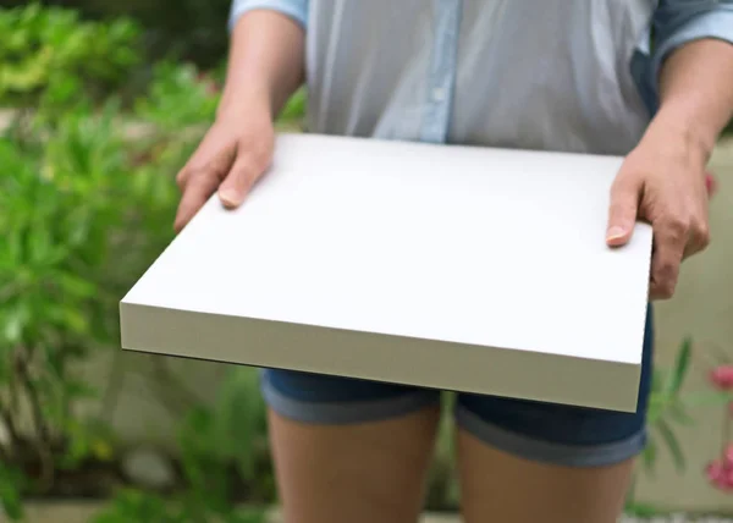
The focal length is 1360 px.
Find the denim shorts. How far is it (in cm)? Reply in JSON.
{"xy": [474, 413], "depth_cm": 131.0}
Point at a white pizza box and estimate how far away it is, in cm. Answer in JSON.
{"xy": [409, 274], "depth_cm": 108.6}
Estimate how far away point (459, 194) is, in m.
1.217
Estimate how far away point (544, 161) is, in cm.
128.7
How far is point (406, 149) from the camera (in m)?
1.316
